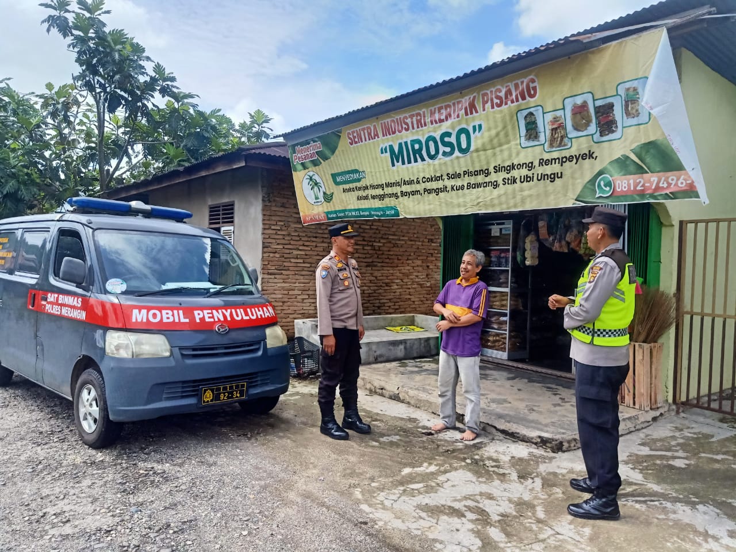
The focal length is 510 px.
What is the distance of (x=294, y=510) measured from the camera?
3258 millimetres

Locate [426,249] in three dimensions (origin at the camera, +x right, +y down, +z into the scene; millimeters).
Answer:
(1264, -567, 11039)

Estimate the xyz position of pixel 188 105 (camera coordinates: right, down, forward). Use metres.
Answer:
(-5.47, -5.20, 15.55)

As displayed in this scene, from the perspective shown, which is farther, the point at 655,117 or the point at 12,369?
the point at 12,369

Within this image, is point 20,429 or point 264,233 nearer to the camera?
point 20,429

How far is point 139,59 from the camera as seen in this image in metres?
14.0

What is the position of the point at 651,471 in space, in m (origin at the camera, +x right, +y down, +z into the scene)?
(2.22, 1.53, 3.98)

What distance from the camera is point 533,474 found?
3.97 m

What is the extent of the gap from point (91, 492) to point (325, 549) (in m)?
1.77

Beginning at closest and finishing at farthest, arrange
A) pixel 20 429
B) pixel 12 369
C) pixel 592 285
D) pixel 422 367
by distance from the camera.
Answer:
pixel 592 285, pixel 20 429, pixel 12 369, pixel 422 367

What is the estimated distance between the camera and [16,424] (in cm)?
484

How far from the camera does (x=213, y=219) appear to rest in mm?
10125

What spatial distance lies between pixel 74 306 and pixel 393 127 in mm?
4062

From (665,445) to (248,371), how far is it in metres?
3.77

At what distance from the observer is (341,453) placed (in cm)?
430

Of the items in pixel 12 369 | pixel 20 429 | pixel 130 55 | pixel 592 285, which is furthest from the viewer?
pixel 130 55

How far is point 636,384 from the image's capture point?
5219mm

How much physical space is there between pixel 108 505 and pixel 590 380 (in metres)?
3.21

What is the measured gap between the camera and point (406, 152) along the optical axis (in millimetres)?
6266

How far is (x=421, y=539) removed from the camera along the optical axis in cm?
295

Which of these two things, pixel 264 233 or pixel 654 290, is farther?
pixel 264 233

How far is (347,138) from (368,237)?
10.2 feet

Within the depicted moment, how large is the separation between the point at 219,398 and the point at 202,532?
1466 millimetres
